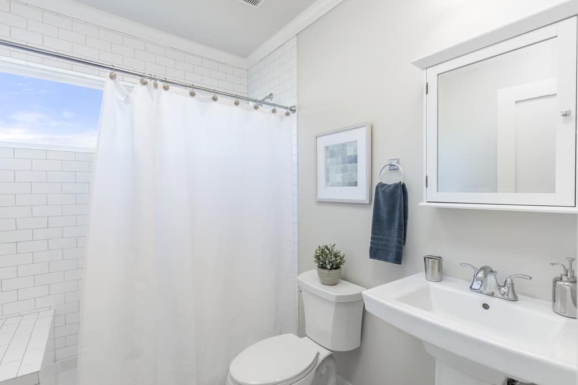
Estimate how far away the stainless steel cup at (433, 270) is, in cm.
128.1
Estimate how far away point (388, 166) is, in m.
1.51
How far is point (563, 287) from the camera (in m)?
0.92
